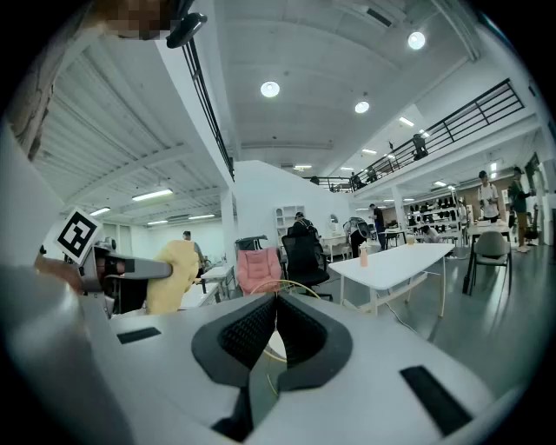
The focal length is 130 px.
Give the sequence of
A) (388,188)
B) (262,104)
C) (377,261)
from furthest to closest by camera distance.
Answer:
1. (388,188)
2. (262,104)
3. (377,261)

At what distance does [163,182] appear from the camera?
232.5cm

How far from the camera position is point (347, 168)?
25.074ft

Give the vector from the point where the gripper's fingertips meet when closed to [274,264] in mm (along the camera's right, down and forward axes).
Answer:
(-64, 551, 1813)

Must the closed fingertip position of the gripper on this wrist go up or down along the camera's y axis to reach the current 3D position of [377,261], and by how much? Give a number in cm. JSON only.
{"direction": "down", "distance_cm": 24.0}

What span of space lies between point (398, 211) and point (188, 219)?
8285 millimetres

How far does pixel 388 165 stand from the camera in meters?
4.364

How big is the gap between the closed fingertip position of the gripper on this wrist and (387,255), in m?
1.314

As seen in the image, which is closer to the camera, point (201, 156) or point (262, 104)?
point (201, 156)

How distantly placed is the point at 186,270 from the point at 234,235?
2.860 metres

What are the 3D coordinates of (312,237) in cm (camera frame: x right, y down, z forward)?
(52.4, 20.5, 200.3)

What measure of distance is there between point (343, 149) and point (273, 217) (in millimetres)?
5734

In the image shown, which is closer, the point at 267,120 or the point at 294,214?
the point at 294,214

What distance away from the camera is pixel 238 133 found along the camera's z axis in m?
4.819

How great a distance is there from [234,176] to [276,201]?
5.086ft

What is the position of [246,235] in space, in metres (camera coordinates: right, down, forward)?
(-0.922, 0.298, 3.632)

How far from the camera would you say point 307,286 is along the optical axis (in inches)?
55.78

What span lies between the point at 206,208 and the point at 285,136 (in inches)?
192.47

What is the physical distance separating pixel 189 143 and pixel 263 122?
14.968 feet

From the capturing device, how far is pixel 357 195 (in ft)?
18.772

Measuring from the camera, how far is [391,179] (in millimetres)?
4008

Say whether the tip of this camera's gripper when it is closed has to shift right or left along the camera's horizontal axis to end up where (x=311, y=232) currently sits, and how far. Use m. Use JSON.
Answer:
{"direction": "right", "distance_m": 0.525}

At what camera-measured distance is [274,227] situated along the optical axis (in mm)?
3790

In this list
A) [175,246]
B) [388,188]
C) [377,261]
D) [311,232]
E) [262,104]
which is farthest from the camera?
[388,188]

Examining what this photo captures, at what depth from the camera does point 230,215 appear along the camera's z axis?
2934 millimetres

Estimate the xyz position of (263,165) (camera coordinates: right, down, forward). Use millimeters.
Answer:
(-491, -1915, 4004)

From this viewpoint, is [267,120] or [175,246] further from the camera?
[267,120]
